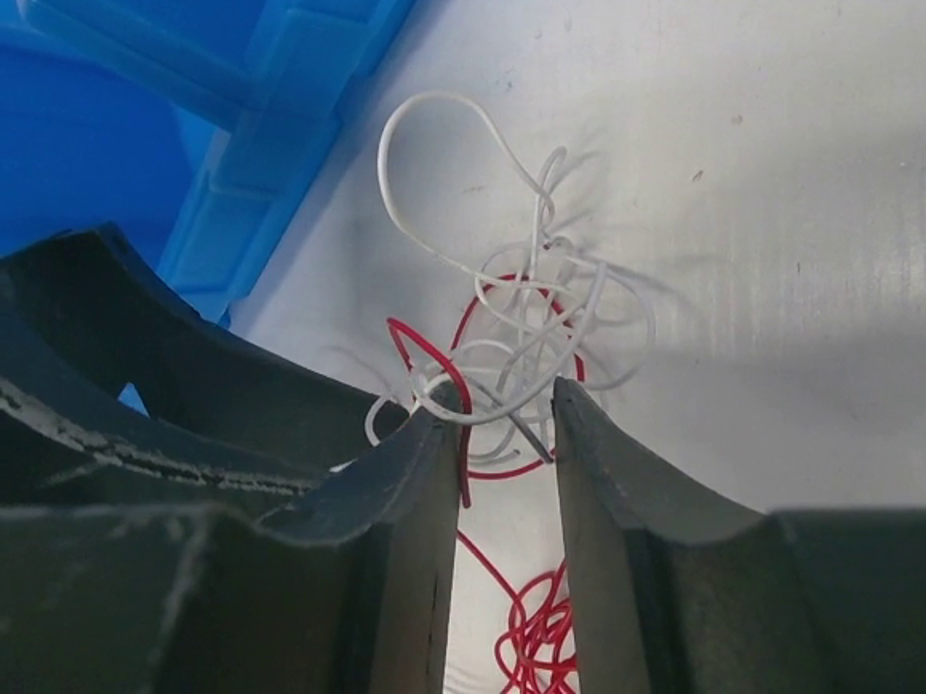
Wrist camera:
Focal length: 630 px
Measured only along the gripper's pointing direction, how far away from the fingertips is the blue divided bin at (x=253, y=26)? Tell me briefly.
5.8 in.
Work out how far left or right the blue divided bin at (x=253, y=26) is from the claw. Tell me briefly.
Around 3.7 in left.
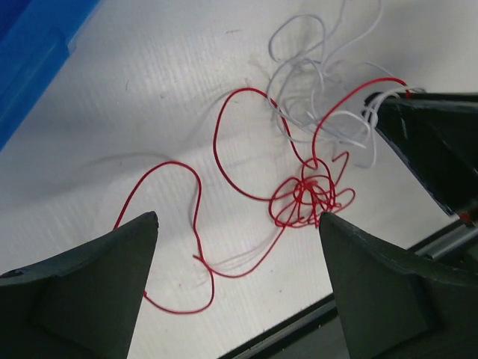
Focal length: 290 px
Measured only along the gripper's pointing direction, how far away from the fingertips is the blue divided bin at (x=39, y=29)? Tell me briefly.
1.0 in.
Work out how far left or right the blue divided bin is from the claw. Tell me briefly.
Around 2.7 in left.
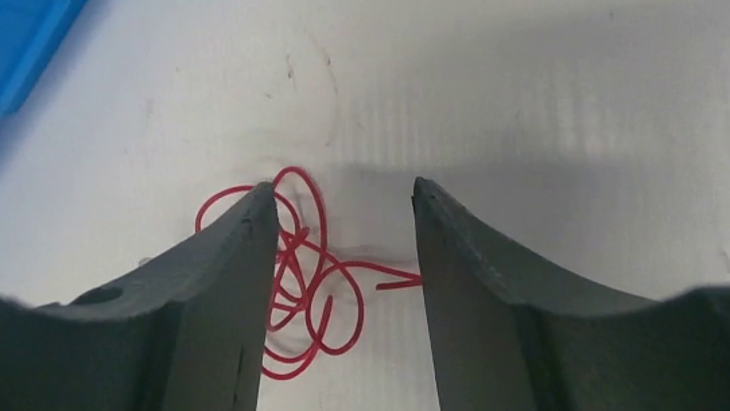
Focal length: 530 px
Work out how far left or right the small red coil at (x=287, y=305) is from the claw. Tell me briefly.
Around 0.9 in left.
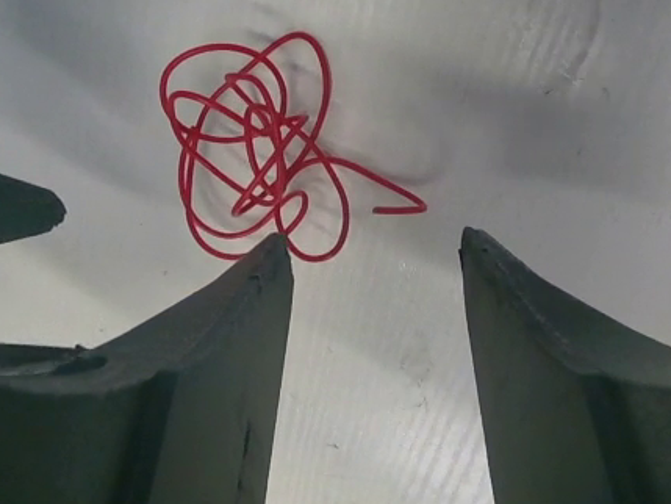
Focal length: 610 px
Work out how far left or right the small red coil is from the claw. Tell me briefly.
Around 1.3 in left.
